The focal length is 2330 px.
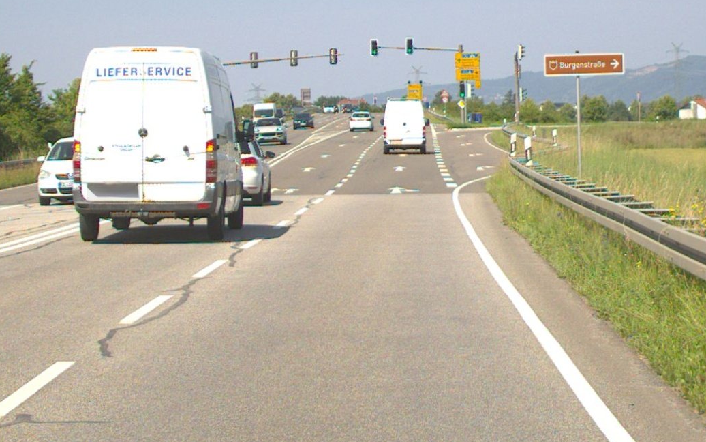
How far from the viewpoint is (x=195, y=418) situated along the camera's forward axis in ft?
40.8

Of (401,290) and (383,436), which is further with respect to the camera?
(401,290)

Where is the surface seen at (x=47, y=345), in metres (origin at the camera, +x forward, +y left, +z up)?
(16.45, 2.14, -0.86)

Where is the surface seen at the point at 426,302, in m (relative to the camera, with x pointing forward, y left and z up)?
(20.37, -0.64, -0.71)

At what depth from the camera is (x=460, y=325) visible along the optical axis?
18052 mm

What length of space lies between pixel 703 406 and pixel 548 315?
624 cm

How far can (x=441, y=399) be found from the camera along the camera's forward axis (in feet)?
43.4

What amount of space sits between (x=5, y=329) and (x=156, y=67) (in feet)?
42.4

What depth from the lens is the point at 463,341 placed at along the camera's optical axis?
1668 cm

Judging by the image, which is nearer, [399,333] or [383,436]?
[383,436]

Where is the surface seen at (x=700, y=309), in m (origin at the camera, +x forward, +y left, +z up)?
(16.83, -2.51, -0.63)

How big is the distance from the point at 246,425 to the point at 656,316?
633 centimetres

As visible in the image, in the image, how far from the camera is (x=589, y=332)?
1734 centimetres

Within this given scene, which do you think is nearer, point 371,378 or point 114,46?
point 371,378

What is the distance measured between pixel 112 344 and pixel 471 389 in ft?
12.0

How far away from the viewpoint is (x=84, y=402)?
13.1 metres

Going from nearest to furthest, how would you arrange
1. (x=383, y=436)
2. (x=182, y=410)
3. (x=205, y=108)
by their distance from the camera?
(x=383, y=436), (x=182, y=410), (x=205, y=108)

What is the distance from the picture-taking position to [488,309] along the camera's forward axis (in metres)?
19.6

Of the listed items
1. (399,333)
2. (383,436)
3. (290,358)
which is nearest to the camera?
(383,436)

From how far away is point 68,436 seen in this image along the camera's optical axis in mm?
11706

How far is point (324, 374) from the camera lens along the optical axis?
14.5 meters

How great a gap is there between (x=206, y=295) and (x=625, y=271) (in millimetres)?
3942

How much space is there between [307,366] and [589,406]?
2718mm
